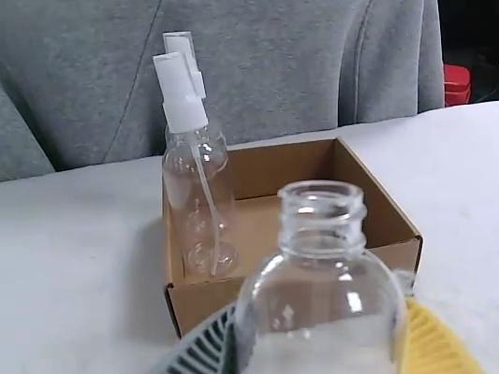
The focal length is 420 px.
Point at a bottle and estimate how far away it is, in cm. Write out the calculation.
Position in the image: (200, 198)
Endpoints: (163, 169), (227, 160)
Apparent span = sqrt((227 - 163)**2 + (169 - 160)**2) = 65 px
Real span ~ 4.2 cm
Depth = focal length * real span / apparent span = 420 * 4.2 / 65 = 27.1 cm
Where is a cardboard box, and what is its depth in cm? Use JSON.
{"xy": [263, 168], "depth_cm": 38.6}
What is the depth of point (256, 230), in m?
0.357
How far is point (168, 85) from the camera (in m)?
0.241
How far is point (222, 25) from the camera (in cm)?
40.0
